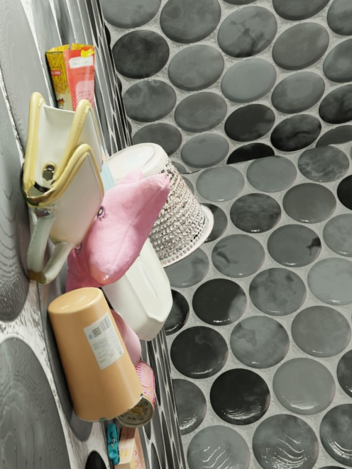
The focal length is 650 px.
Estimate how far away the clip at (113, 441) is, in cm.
88.1
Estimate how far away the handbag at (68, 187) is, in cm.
65.4
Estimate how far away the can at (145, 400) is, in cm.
99.6
